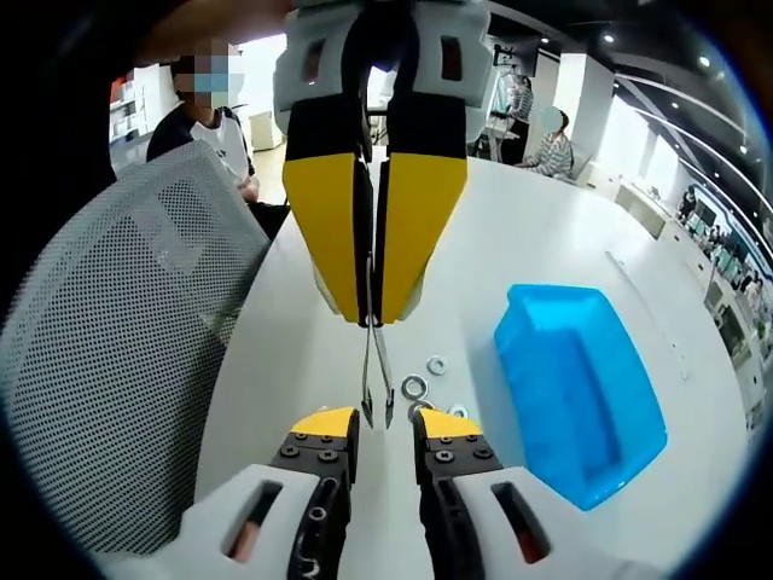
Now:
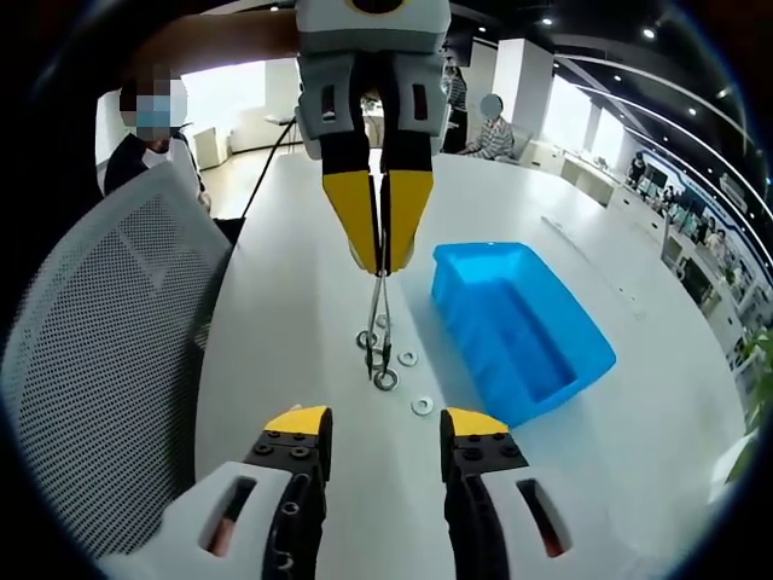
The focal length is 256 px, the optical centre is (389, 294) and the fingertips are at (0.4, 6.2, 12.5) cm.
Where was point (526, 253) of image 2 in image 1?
[600, 300]
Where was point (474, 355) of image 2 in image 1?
[531, 421]
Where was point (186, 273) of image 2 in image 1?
[214, 266]
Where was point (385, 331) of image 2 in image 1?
[438, 383]
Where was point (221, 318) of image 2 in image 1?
[246, 322]
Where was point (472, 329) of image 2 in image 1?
[535, 388]
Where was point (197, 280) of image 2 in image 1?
[225, 275]
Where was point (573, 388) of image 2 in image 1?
[629, 472]
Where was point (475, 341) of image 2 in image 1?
[535, 403]
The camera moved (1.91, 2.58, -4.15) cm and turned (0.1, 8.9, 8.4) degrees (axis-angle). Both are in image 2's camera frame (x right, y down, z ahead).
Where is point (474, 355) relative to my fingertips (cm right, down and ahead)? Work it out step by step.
In image 1: (531, 421)
Lens distortion: too large to triangulate
Depth by eye ≈ 18.6 cm
Right of the camera ≈ 6.6 cm
Down from the camera ≈ 4.7 cm
From the fingertips = (right, down, depth) - fingertips = (6.6, 4.7, 18.6) - (0.4, 6.2, 12.5) = (6.2, -1.5, 6.1) cm
Is that point where the fingertips would close? no
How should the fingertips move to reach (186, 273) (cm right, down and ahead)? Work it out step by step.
In image 1: (214, 266)
Lens distortion: too large to triangulate
Depth by eye ≈ 21.4 cm
Right of the camera ≈ -22.1 cm
Down from the camera ≈ -2.3 cm
From the fingertips = (right, down, depth) - fingertips = (-22.1, -2.3, 21.4) - (0.4, 6.2, 12.5) = (-22.5, -8.5, 8.9) cm
Is that point where the fingertips would close? no
